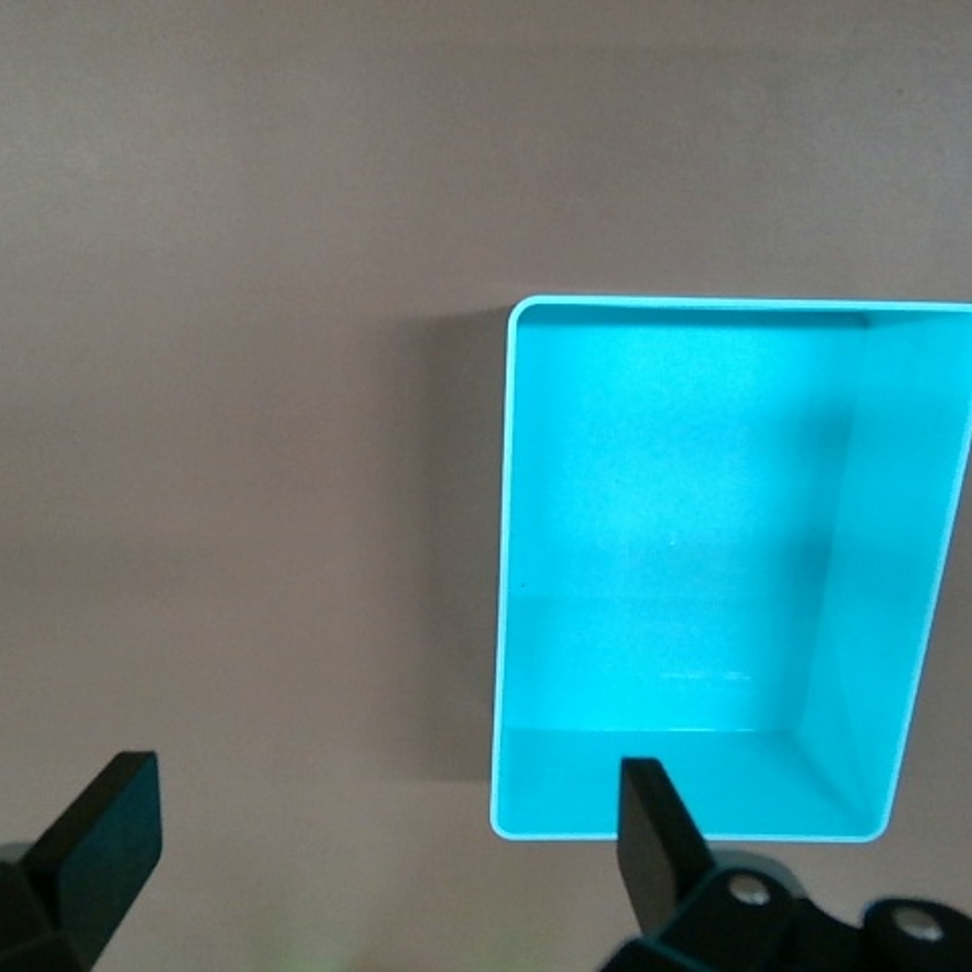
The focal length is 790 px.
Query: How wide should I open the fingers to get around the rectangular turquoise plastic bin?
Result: 0.251m
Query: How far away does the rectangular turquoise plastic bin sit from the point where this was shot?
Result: 0.504m
